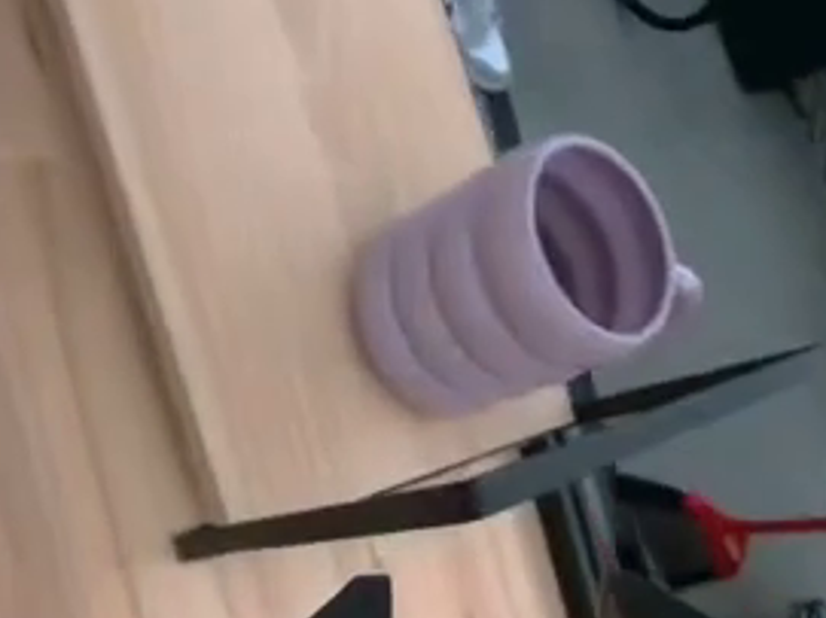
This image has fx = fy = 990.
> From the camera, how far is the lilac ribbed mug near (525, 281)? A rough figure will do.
335 mm
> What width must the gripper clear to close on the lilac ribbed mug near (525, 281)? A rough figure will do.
80 mm
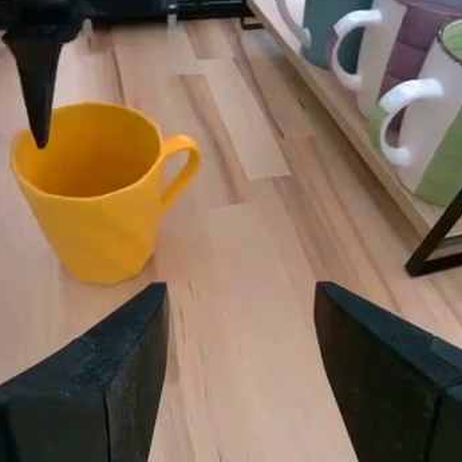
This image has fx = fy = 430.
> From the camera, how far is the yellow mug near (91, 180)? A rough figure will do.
300 mm
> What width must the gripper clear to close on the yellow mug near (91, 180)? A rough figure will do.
98 mm
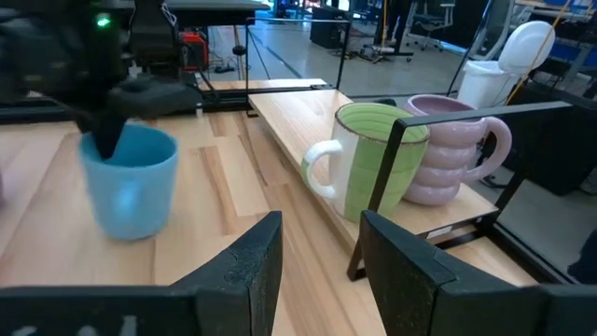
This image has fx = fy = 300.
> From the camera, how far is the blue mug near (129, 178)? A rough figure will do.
269 mm
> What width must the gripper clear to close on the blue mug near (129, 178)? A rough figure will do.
81 mm
